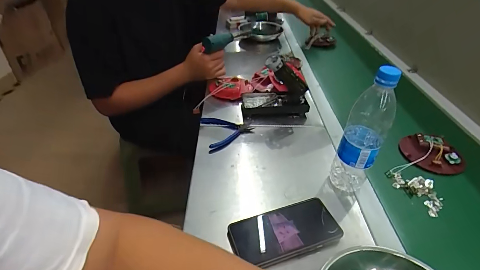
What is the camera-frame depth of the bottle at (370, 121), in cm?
45.9
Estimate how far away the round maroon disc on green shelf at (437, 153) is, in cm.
58.6
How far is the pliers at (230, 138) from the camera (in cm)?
64.0
